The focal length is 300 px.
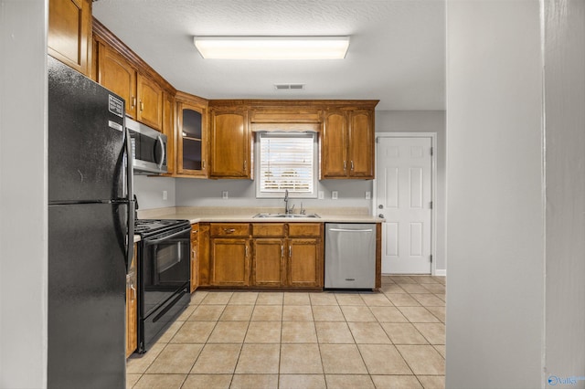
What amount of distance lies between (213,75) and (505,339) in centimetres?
311

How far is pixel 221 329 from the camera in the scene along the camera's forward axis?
256 centimetres

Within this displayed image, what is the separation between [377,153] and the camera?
14.1 ft

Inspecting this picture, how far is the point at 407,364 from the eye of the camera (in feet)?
6.72

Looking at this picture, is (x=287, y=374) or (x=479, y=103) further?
(x=287, y=374)

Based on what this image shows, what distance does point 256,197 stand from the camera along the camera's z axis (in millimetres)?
4172

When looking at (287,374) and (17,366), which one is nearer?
(17,366)

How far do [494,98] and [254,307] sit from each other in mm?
2925

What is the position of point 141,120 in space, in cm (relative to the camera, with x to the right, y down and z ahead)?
(-142, -69, 277)

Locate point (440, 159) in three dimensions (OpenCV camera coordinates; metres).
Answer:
(2.15, -0.51, 4.30)

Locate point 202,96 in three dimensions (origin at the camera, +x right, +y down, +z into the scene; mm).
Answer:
(-1118, -1220, 3664)

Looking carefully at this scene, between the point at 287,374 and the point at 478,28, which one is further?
the point at 287,374

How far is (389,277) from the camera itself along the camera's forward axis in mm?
4199

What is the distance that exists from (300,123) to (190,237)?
1.94 meters

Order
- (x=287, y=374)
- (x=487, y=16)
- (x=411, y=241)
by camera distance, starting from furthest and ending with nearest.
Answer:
(x=411, y=241) > (x=287, y=374) > (x=487, y=16)

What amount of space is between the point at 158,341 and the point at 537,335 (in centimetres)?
256

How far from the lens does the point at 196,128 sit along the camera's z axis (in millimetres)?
3699

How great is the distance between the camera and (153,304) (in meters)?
2.30

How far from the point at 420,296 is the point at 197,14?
351 centimetres

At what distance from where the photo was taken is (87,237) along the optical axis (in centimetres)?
121

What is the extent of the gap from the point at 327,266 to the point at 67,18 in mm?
3096

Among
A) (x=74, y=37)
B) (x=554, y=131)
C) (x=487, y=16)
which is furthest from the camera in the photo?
(x=74, y=37)

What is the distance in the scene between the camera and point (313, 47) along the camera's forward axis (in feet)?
7.71
